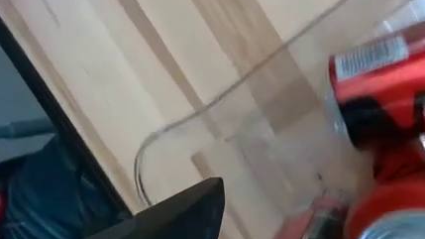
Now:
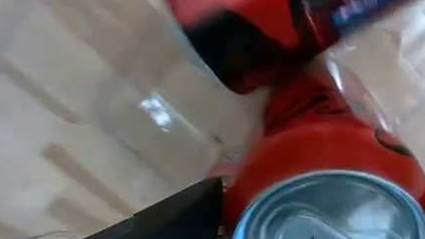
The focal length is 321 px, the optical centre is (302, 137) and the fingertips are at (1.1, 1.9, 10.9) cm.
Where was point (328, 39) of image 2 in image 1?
out of view
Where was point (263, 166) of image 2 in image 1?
[379, 203]
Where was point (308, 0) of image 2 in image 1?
out of view
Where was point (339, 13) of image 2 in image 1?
out of view
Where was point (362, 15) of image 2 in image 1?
out of view
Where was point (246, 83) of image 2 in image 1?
[366, 144]
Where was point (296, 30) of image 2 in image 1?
[413, 117]
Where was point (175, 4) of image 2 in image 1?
[336, 87]
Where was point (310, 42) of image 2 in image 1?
[419, 126]
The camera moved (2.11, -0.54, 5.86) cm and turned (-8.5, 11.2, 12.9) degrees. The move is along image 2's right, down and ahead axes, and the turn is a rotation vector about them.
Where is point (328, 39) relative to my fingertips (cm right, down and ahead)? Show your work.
In image 1: out of view, so can't triangulate
Estimated depth ~ 12.7 cm
Right of the camera = (x - centre x) * depth / focal length = (328 - 302) * 12.7 / 321 = 1.0 cm
Down from the camera = (y - centre y) * depth / focal length = (39 - 137) * 12.7 / 321 = -3.9 cm
Offset = (right, down, depth) - fingertips = (1.0, -3.9, 12.7) - (1.1, 1.9, 10.9) = (-0.1, -5.8, 1.8) cm
If I closed now, would that point be between the fingertips? no
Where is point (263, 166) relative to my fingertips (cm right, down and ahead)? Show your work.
In image 1: (379, 203)
Lens distortion: small
With the camera's turn undone = (379, 203) rotated by (8.5, -11.2, -12.9) degrees = (321, 142)
Shift in x = 321 - 263 = 58 px
Pixels from centre = 321 - 302 = 19 px
Depth = (focal length * move right - pixels from centre * move ahead) / shift = (321 * 2.11 - 19 * 5.86) / 58 = (677.31 - 111.34) / 58 = 565.97 / 58 = 9.8 cm
Right of the camera = (x - centre x) * depth / focal length = (263 - 302) * 9.8 / 321 = -1.2 cm
Down from the camera = (y - centre y) * depth / focal length = (166 - 137) * 9.8 / 321 = 0.9 cm
Offset = (right, down, depth) - fingertips = (-1.2, 0.9, 9.8) - (1.1, 1.9, 10.9) = (-2.3, -1.0, -1.1) cm
If I closed now, would that point be between the fingertips? maybe
